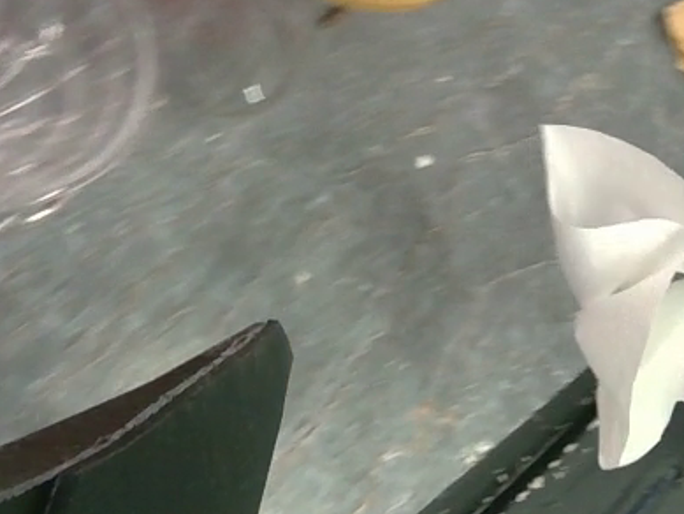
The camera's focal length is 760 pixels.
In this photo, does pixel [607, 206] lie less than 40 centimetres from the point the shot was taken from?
yes
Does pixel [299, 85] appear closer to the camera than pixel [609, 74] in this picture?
yes
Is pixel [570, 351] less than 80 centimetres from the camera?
yes
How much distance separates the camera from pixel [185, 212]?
Close to 34.3 centimetres.
